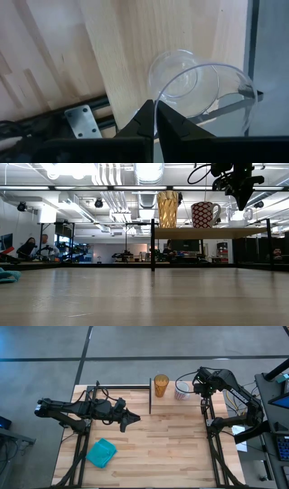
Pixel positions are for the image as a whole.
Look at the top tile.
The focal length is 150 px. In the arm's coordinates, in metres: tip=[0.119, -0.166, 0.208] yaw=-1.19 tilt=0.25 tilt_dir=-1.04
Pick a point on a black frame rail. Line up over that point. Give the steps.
Black frame rail: at (106, 123)
Where the gripper would land: (137, 77)
Gap right in the image ≈ -0.043 m
Gap up in the image ≈ -0.142 m
Image right, in the arm's axes = (cos(yaw), sin(yaw)) = (cos(-1.19), sin(-1.19)) = (0.372, -0.928)
Image up, in the arm's axes = (-sin(yaw), cos(yaw)) = (0.928, 0.372)
Move = gap right * image right + gap up * image up = -0.043 * (0.372, -0.928) + (-0.142) * (0.928, 0.372) = (-0.148, -0.013) m
Target = tip + move = (0.119, -0.166) + (-0.148, -0.013) = (-0.029, -0.179) m
Distance to move = sqrt((-0.148)^2 + (-0.013)^2) = 0.149 m
Already lined up (within 0.02 m)? 0.149 >= 0.02, so no
